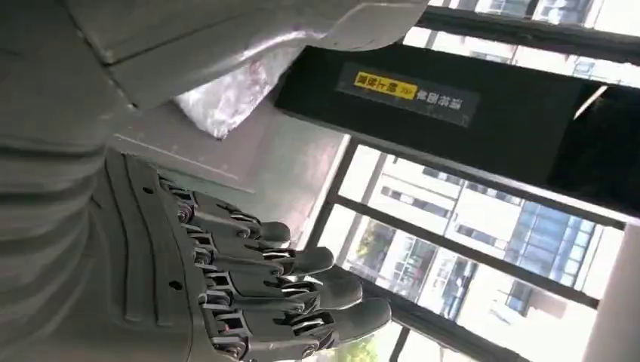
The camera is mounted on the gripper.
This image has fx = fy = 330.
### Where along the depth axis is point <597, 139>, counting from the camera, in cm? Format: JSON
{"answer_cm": 34.7}

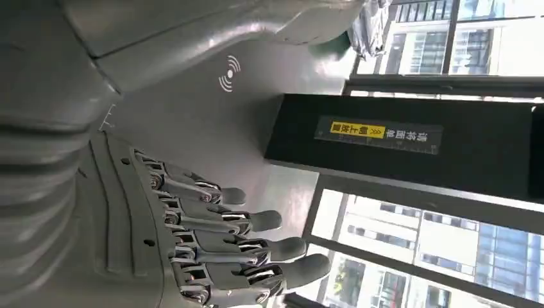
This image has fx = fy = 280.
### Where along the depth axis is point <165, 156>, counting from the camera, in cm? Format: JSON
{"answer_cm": 31.2}

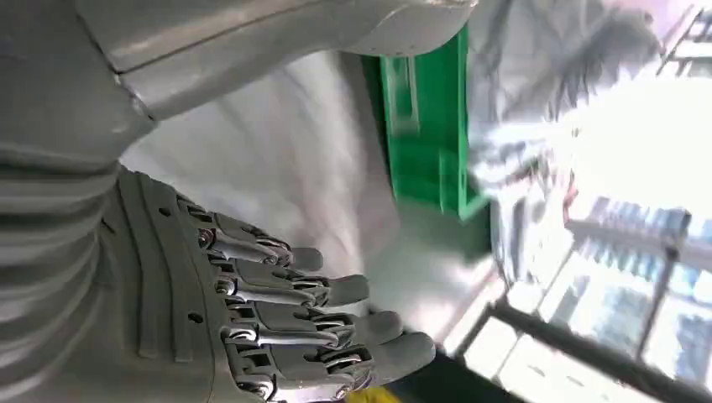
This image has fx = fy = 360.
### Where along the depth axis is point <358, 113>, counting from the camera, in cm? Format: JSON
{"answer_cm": 34.8}

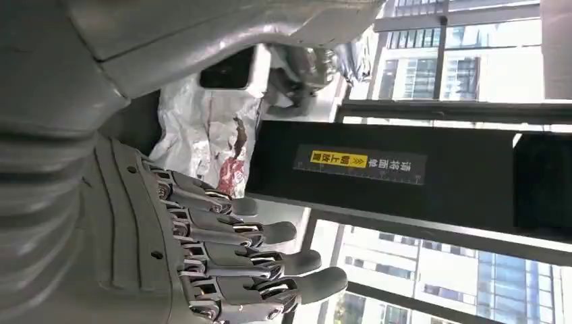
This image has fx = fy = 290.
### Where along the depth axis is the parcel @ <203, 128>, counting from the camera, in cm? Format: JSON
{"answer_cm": 38.9}

